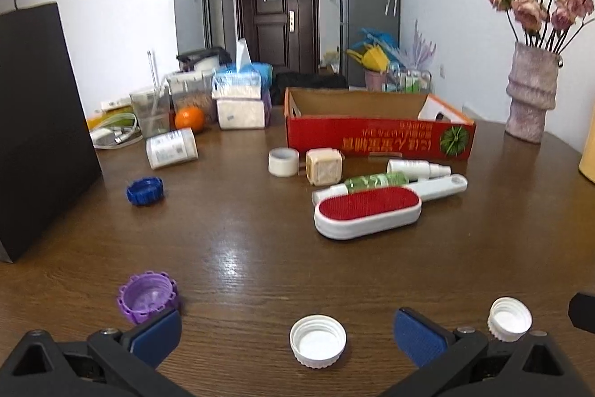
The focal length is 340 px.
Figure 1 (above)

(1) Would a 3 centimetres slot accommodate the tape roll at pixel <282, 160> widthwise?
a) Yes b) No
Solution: b)
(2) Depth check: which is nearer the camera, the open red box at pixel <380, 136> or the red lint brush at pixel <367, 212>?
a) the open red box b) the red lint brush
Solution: b)
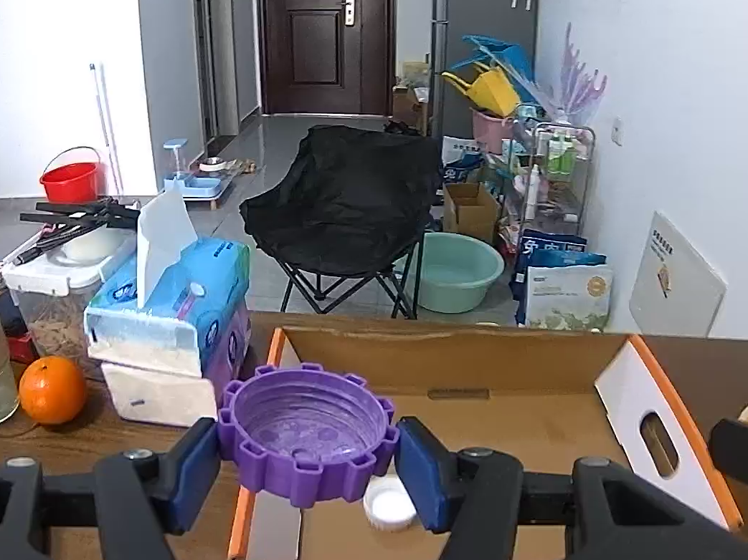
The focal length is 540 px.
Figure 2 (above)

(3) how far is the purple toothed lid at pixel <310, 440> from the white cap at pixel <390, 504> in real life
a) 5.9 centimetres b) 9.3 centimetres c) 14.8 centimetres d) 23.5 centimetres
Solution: d)
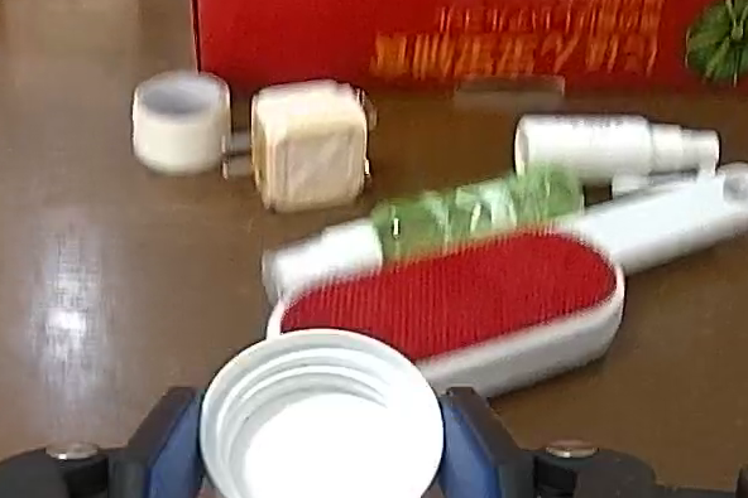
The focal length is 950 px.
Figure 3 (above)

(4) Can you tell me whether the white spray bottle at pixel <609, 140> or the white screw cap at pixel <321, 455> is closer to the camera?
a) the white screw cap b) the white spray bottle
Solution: a)
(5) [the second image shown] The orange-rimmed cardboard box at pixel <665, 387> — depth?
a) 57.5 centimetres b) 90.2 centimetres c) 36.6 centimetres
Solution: c)
